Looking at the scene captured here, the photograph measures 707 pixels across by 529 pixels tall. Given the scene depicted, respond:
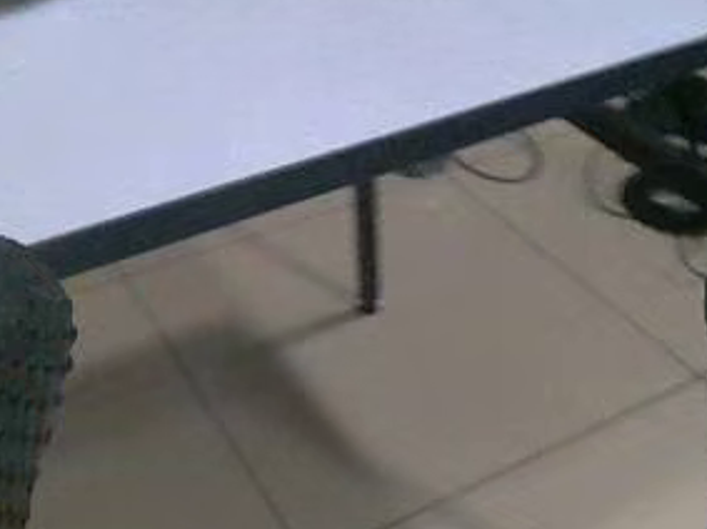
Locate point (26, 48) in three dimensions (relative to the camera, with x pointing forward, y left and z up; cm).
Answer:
(40.7, 13.4, 8.8)

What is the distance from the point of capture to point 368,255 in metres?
1.248

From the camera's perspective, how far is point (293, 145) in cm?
34.6

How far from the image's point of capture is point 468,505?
41.90 inches

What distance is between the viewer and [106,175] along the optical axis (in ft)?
1.087

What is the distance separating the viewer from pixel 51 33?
0.418 meters

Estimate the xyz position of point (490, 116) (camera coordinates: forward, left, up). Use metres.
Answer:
(0.375, -0.051, 0.055)

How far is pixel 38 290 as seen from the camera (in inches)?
3.69

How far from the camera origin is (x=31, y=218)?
31.1cm

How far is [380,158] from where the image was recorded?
0.356m

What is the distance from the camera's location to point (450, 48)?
40.8 cm
